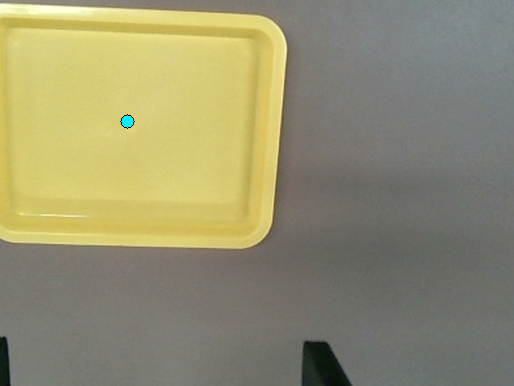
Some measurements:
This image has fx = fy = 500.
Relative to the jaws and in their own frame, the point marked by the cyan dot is 0.06 m left, 0.07 m up and 0.42 m forward.
